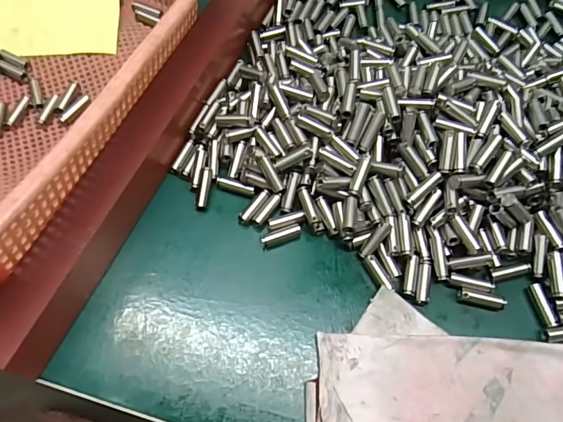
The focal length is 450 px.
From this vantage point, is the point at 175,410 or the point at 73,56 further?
the point at 73,56

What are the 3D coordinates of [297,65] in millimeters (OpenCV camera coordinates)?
(11, -99, 308)

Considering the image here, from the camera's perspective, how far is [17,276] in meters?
0.217

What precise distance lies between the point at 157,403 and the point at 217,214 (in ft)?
0.370

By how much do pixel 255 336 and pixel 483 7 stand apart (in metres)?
0.314

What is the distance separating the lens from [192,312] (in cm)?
25.0

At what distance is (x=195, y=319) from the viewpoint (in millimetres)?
249

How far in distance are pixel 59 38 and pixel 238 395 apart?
11.03 inches

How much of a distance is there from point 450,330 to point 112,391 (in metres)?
0.185

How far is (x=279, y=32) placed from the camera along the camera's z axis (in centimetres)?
33.4

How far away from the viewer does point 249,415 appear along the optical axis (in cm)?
22.9

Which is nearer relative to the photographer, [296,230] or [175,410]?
[175,410]

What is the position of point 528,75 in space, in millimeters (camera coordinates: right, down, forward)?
(168, -92, 315)

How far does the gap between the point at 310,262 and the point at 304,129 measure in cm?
8.3

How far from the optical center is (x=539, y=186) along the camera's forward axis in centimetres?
27.1

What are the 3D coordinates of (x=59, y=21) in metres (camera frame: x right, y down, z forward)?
(-0.165, -0.140, 0.331)

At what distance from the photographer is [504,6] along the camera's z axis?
36.9 cm

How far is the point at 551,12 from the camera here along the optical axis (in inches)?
14.48

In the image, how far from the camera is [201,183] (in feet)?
0.918

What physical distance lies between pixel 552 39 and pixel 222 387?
0.348 m

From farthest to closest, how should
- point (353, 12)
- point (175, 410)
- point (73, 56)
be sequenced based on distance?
point (353, 12) > point (73, 56) > point (175, 410)

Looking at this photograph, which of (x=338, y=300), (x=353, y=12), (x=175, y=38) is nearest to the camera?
(x=338, y=300)

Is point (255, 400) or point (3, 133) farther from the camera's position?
point (3, 133)
